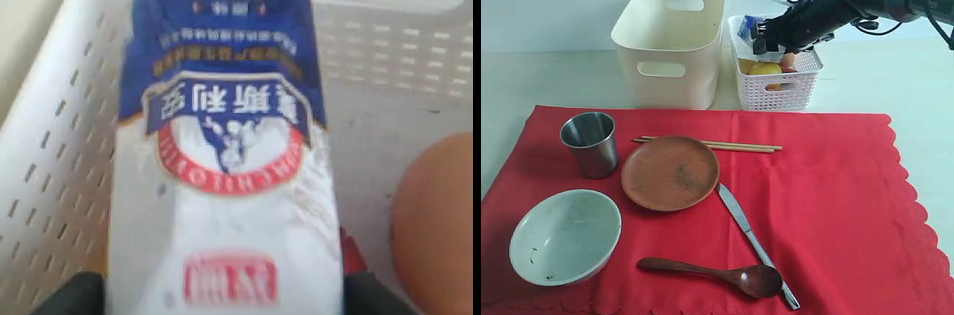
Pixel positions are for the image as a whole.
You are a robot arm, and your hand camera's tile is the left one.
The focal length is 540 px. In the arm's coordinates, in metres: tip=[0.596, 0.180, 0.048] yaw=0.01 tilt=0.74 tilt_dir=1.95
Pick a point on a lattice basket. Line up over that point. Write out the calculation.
Lattice basket: pixel (35, 205)
Where the gripper would land: (226, 313)
Error right in the image ≈ -0.056 m
Error up in the image ≈ 0.030 m
Image right, in the arm's axes = (cos(yaw), sin(yaw)) = (cos(0.01), sin(0.01)) = (1.000, 0.010)
Image up, in the arm's axes = (-sin(yaw), cos(yaw)) = (-0.010, 1.000)
Move = error right · image right + error up · image up = -0.056 · (1.000, 0.010) + 0.030 · (-0.010, 1.000) = (-0.056, 0.029) m
New position = tip + move = (0.596, 0.180) + (-0.056, 0.029) = (0.540, 0.209) m
Length of the move = √((-0.056)² + 0.029²) = 0.063 m
Lined up to begin with (within 0.02 m)? 0.063 ≥ 0.02, so no
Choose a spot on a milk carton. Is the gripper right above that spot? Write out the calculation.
Milk carton: pixel (222, 172)
Where the gripper would land: (226, 313)
Error right in the image ≈ 0.005 m
Error up in the image ≈ 0.025 m
Image right, in the arm's axes = (cos(yaw), sin(yaw)) = (cos(0.01), sin(0.01)) = (1.000, 0.010)
Image up, in the arm's axes = (-sin(yaw), cos(yaw)) = (-0.010, 1.000)
Move = error right · image right + error up · image up = 0.005 · (1.000, 0.010) + 0.025 · (-0.010, 1.000) = (0.005, 0.025) m
New position = tip + move = (0.596, 0.180) + (0.005, 0.025) = (0.601, 0.205) m
Length of the move = √(0.005² + 0.025²) = 0.025 m
Lined up (within 0.02 m)? 0.025 ≥ 0.02, so no
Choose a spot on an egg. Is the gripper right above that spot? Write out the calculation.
Egg: pixel (469, 227)
Where the gripper would land: (226, 313)
Error right in the image ≈ 0.057 m
Error up in the image ≈ 0.024 m
Image right, in the arm's axes = (cos(yaw), sin(yaw)) = (cos(0.01), sin(0.01)) = (1.000, 0.010)
Image up, in the arm's axes = (-sin(yaw), cos(yaw)) = (-0.010, 1.000)
Move = error right · image right + error up · image up = 0.057 · (1.000, 0.010) + 0.024 · (-0.010, 1.000) = (0.057, 0.025) m
New position = tip + move = (0.596, 0.180) + (0.057, 0.025) = (0.653, 0.205) m
Length of the move = √(0.057² + 0.025²) = 0.062 m
Lined up (within 0.02 m)? 0.062 ≥ 0.02, so no
